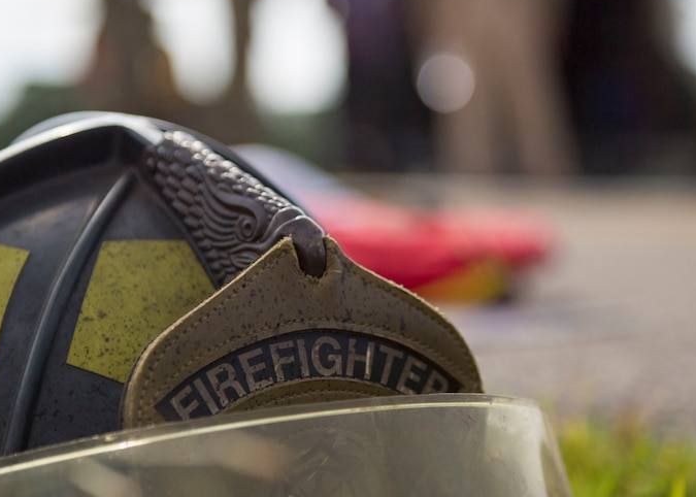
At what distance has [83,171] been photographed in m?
1.04

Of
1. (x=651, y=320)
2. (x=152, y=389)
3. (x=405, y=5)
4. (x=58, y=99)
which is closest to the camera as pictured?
(x=152, y=389)

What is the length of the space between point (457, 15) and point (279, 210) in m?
14.5

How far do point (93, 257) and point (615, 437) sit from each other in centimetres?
156

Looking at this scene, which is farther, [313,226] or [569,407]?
[569,407]

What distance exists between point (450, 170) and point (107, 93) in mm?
5184

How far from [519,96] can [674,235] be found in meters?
6.82

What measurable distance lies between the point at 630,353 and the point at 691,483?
1861 mm

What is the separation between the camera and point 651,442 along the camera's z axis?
214 centimetres

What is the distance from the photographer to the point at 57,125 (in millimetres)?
1112

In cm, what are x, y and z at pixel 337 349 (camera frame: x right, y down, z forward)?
(-1, 9, 88)

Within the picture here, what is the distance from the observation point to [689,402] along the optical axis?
287cm

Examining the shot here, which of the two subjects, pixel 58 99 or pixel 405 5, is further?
pixel 58 99

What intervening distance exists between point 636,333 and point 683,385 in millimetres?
1031

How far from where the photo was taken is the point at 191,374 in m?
0.84

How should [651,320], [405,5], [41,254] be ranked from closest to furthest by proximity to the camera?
[41,254], [651,320], [405,5]

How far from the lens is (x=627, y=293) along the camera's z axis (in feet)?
17.9

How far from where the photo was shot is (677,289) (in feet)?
18.1

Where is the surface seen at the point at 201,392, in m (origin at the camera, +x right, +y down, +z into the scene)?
(-0.12, 0.12, 0.84)

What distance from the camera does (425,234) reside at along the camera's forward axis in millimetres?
4583

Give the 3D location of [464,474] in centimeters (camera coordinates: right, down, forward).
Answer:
(9, 18, 81)

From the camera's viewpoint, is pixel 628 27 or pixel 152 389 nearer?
pixel 152 389

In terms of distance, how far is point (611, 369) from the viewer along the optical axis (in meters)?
3.39
